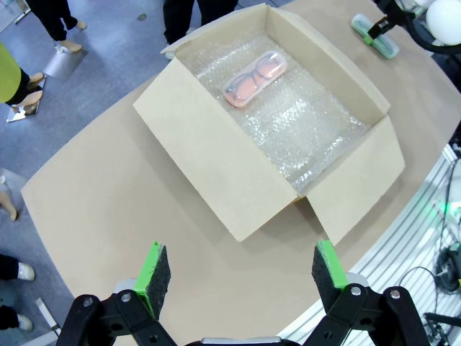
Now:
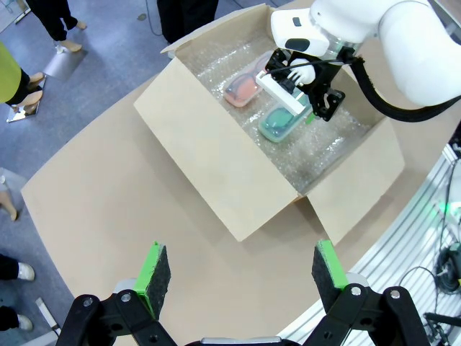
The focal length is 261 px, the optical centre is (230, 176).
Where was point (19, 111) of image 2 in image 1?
[18, 111]
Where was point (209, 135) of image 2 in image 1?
[208, 136]
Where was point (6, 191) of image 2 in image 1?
[6, 191]
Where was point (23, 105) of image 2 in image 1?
[23, 105]
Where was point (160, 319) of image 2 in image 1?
[160, 319]
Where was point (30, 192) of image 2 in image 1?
[30, 192]
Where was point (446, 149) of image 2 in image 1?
[446, 149]
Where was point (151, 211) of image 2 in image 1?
[151, 211]
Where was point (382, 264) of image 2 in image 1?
[381, 264]
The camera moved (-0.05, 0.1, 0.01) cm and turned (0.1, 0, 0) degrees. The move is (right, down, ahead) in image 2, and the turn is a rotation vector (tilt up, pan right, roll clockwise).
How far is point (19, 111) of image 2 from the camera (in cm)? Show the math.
In image 1: (18, 111)
Lens distortion: too large to triangulate
Depth ≈ 151.1 cm
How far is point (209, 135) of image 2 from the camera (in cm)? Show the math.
In image 1: (208, 136)
Lens distortion: small
Without the rotation = (208, 136) rotated by (-0.1, 0, 0) degrees = (208, 136)
Parallax in x = 208 - 209 = -1 px, too small to triangulate
Depth ≈ 43.9 cm
